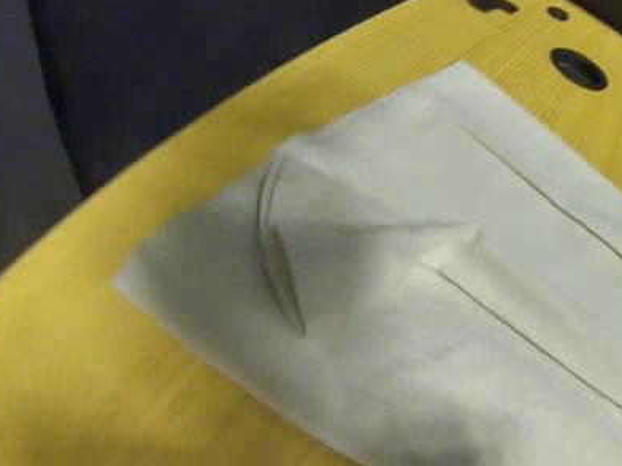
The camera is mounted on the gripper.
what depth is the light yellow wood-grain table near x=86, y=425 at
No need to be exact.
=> roughly 17 centimeters
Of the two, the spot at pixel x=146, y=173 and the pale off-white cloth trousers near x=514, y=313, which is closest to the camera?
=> the pale off-white cloth trousers near x=514, y=313
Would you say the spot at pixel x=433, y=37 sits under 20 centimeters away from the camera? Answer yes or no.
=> no
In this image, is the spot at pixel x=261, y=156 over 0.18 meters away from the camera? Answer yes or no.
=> yes
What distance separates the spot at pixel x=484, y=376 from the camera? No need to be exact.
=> roughly 19 centimeters
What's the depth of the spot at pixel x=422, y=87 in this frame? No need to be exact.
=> roughly 30 centimeters
